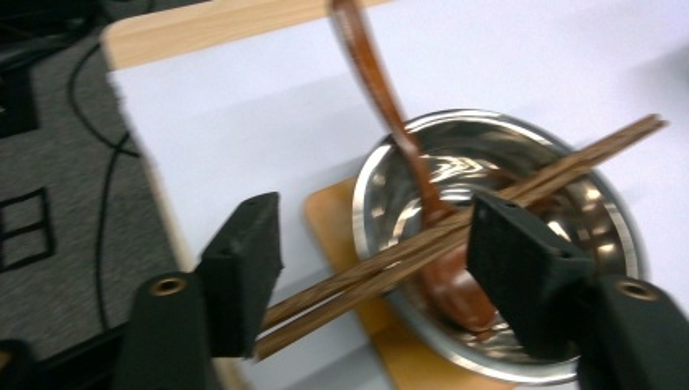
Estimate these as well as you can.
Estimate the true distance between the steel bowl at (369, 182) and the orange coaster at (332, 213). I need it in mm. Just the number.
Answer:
48
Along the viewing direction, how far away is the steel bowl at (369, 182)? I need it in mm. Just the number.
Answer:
168
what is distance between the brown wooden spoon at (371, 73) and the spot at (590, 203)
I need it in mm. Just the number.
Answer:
131
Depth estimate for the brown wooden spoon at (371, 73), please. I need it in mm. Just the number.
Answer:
174
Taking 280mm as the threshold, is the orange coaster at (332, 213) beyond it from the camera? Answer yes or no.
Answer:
No.
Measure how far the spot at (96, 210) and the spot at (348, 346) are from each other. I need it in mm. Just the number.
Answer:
989
